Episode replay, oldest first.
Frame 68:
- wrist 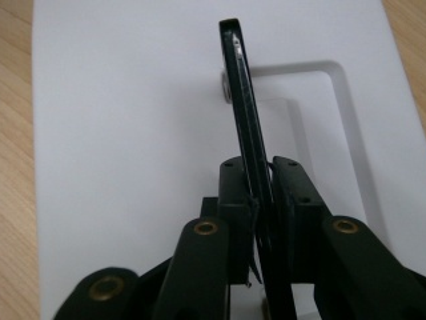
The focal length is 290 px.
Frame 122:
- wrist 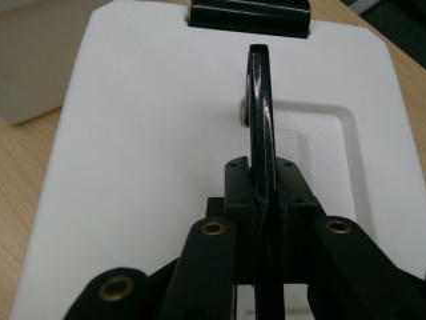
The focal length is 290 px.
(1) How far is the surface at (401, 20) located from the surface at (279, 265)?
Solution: About 172.7 cm
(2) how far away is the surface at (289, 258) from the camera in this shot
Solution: About 7.5 cm
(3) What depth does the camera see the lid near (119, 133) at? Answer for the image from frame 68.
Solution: About 13.1 cm
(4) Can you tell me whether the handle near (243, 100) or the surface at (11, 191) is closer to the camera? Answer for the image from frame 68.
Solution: The handle near (243, 100)
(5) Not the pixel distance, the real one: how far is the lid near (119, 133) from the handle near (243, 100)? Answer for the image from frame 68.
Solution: About 7.0 cm
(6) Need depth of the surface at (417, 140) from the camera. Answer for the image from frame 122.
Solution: About 32.7 cm
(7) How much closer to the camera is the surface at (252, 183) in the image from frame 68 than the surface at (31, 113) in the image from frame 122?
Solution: 18.3 cm
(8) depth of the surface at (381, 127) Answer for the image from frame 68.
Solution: About 13.2 cm
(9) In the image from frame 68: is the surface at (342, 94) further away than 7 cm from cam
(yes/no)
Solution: Yes
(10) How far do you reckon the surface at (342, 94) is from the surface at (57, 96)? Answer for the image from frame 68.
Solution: About 13.3 cm
